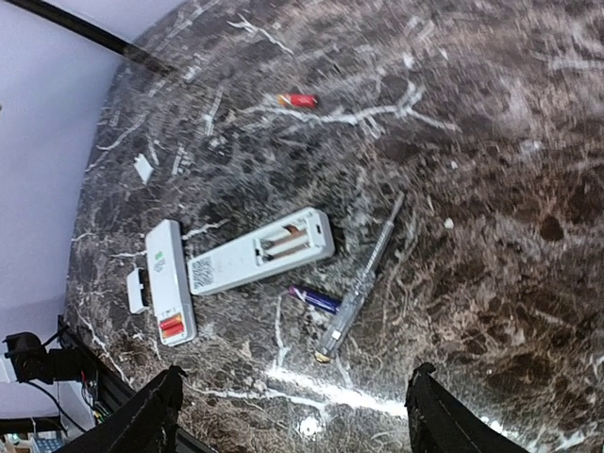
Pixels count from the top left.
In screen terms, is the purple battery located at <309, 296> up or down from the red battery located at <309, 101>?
Down

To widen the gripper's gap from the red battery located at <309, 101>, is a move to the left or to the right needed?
Left

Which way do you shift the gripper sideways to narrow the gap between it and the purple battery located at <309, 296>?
Right

